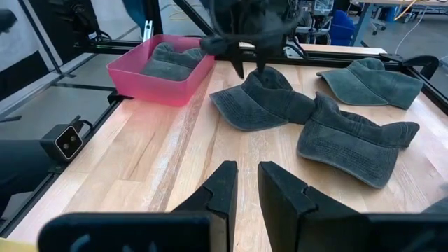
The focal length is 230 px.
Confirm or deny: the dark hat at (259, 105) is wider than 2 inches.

yes

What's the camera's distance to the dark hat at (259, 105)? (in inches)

18.0 inches

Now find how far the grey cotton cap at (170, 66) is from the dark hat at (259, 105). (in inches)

10.9 inches

